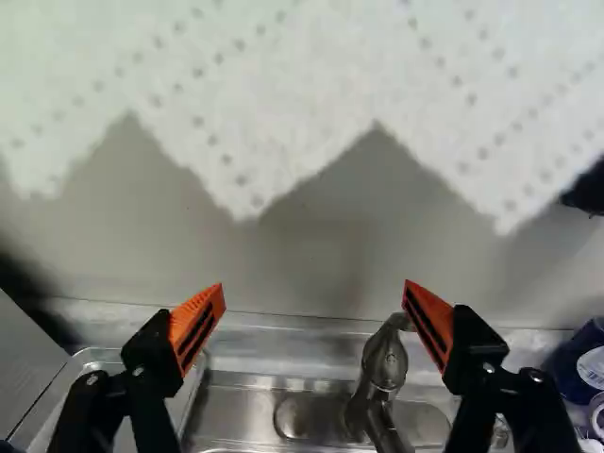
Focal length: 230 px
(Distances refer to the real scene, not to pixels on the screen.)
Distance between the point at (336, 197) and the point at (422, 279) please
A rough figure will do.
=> I get 18 cm.
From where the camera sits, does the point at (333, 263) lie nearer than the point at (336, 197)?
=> No
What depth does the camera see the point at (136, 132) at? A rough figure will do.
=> Depth: 22 cm.
